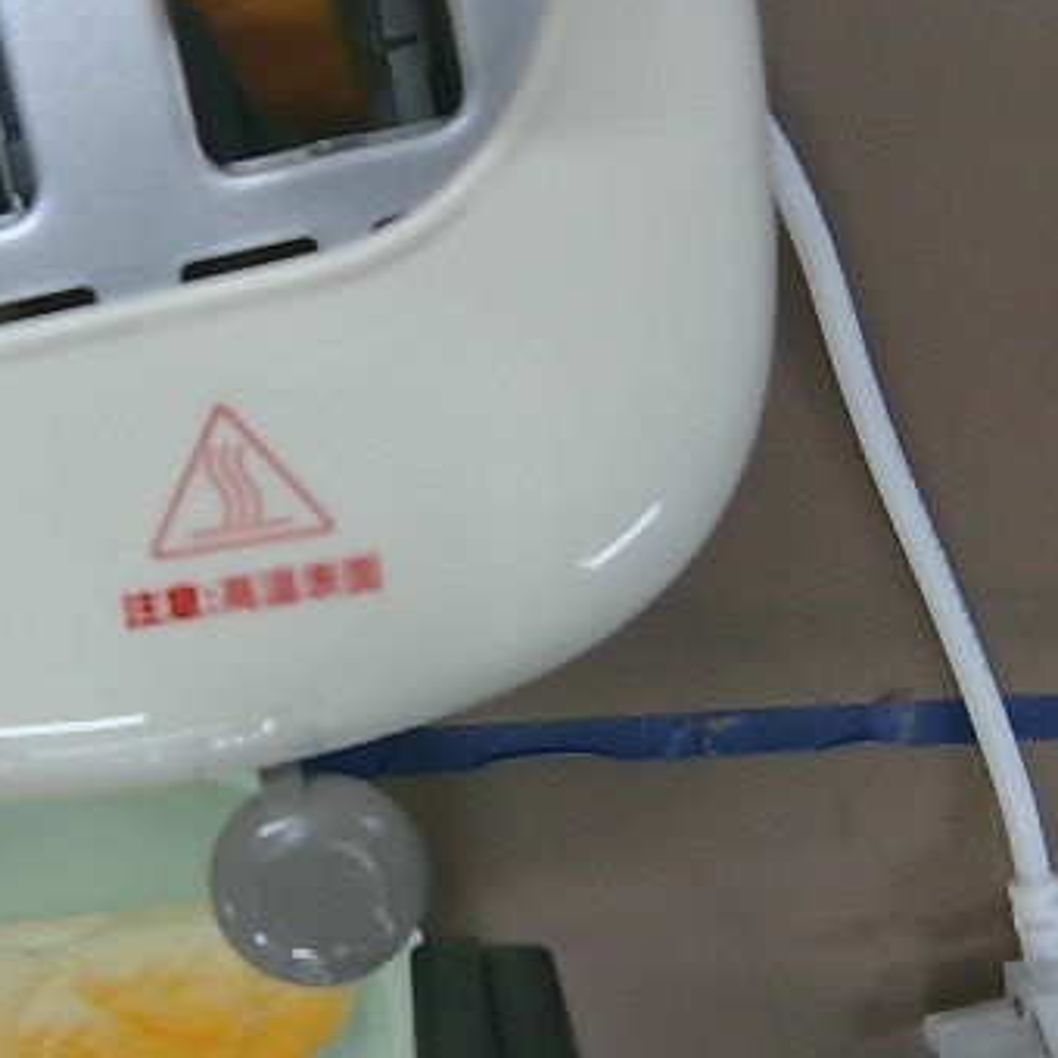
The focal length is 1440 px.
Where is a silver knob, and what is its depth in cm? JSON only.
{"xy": [312, 891], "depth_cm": 16.0}
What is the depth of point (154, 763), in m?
0.147
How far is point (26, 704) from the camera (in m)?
0.143
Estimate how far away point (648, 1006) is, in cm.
31.4
